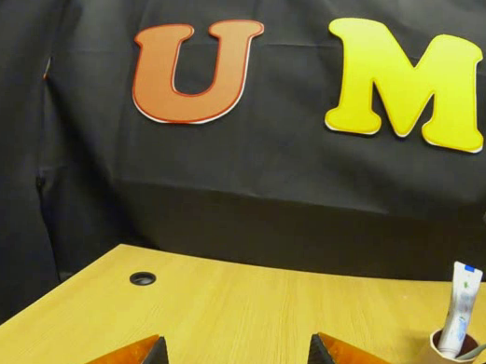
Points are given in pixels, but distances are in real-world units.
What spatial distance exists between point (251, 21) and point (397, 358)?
76.2 centimetres

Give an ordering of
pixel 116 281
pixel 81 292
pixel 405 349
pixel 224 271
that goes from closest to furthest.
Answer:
pixel 405 349 → pixel 81 292 → pixel 116 281 → pixel 224 271

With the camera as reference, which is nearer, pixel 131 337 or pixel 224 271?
pixel 131 337

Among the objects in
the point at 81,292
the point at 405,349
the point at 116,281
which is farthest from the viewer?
the point at 116,281

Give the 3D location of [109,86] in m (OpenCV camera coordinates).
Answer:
(-0.311, -0.266, 0.628)

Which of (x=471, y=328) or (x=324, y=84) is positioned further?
(x=324, y=84)

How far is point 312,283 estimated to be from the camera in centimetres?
52.6

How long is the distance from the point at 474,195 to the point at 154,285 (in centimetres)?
68.6

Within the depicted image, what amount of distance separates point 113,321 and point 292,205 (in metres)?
0.405

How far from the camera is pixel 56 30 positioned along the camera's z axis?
0.600 metres

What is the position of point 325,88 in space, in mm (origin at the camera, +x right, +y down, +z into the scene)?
(166, -222, 567)

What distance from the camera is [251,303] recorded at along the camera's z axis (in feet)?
1.465

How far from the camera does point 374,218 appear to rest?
1.832ft

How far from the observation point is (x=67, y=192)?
0.680m

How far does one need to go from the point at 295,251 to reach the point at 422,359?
1.210 feet

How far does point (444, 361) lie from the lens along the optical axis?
0.692 ft

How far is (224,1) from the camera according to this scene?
58.0 centimetres

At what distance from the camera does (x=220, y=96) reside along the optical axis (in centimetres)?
60.2

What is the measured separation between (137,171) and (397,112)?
568 mm

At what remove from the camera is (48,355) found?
0.256 meters

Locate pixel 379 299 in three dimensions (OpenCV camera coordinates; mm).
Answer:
(252, 236, 465)

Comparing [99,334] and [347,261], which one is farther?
[347,261]

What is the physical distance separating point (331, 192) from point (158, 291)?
0.387 m
